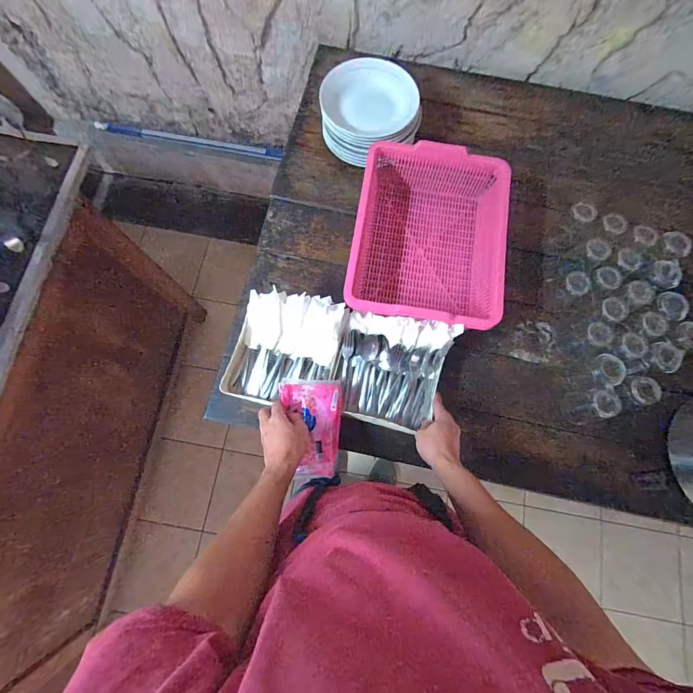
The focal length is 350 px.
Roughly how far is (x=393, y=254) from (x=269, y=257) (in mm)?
290

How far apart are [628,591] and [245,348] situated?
1.661 metres

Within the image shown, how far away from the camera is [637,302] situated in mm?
738

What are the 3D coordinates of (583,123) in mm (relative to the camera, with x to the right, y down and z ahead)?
(658, -618, 973)

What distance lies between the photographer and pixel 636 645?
4.215 ft

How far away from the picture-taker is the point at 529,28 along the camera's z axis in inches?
35.05

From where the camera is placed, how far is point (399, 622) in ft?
0.839

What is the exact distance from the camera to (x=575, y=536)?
132.1cm

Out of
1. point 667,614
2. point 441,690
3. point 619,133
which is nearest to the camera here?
point 441,690

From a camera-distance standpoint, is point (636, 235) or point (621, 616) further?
point (621, 616)

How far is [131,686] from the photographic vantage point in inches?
10.01

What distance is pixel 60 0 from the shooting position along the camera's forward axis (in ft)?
3.540

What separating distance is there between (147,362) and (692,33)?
1760mm

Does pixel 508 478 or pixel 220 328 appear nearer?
pixel 508 478

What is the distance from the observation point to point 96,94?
1382 mm

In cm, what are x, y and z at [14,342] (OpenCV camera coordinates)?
(-64.3, -0.7, 67.9)

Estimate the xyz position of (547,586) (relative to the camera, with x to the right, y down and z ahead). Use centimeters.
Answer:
(21.9, 26.2, 38.3)

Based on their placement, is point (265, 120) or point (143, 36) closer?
point (143, 36)

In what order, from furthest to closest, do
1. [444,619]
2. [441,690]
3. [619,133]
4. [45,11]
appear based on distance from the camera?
[45,11], [619,133], [444,619], [441,690]

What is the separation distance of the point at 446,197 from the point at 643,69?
0.692 m

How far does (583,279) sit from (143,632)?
88.0cm

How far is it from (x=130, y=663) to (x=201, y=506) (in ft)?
3.845

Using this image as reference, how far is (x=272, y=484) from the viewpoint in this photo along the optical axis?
51.4cm
